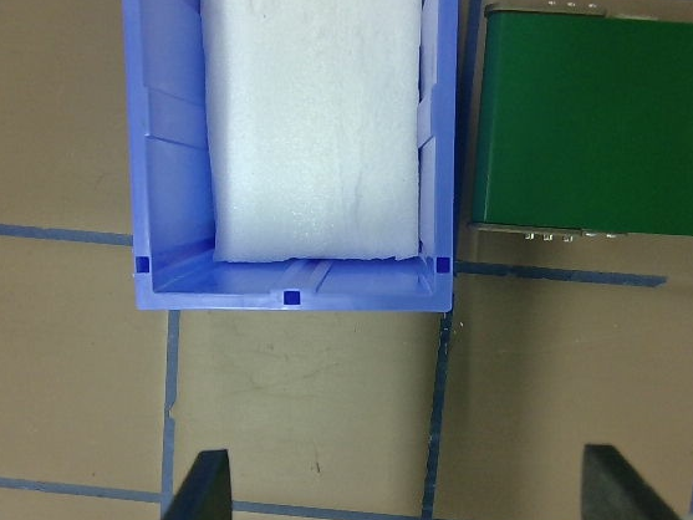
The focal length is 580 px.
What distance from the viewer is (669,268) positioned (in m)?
0.483

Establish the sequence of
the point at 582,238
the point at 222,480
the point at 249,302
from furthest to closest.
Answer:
the point at 582,238 → the point at 249,302 → the point at 222,480

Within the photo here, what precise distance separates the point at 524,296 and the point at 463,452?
0.493 ft

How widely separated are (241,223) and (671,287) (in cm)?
36.6

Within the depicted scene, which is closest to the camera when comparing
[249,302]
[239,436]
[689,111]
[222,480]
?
[222,480]

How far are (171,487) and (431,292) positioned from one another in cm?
33.3

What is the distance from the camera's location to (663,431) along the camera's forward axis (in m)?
0.504

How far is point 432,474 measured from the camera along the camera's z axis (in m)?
0.519

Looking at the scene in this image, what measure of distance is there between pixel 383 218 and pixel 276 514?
29.2 centimetres

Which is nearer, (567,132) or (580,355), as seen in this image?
(567,132)

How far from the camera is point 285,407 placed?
51.6 cm

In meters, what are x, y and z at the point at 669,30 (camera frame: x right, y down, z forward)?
(0.225, -0.160, 0.392)

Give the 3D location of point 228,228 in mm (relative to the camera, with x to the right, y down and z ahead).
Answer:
(-94, -25, 461)

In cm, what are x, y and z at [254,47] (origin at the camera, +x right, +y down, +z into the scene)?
(-7.1, -16.5, 44.6)

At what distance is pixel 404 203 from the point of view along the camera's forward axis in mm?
457

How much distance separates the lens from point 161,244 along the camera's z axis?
1.253 feet

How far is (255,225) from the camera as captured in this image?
462 mm

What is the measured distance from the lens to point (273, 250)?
46.5cm

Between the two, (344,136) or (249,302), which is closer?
(249,302)

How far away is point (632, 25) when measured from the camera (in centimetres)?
39.3

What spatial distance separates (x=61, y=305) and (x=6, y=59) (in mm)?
214

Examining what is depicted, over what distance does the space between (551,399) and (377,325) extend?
167mm

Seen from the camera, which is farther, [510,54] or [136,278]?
[510,54]
